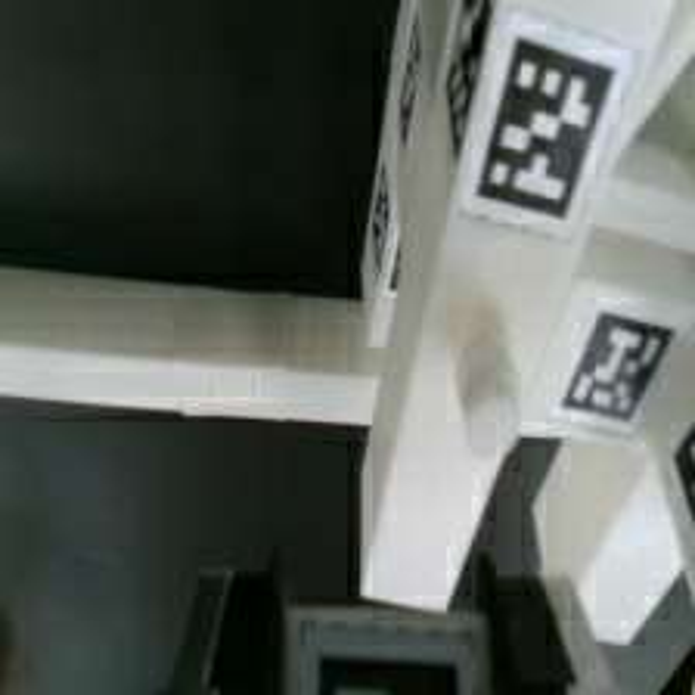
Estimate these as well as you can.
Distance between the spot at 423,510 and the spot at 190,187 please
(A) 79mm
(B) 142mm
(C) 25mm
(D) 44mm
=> (B)
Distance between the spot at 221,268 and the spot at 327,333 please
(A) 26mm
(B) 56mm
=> (B)
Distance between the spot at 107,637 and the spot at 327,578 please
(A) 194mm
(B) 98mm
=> (A)
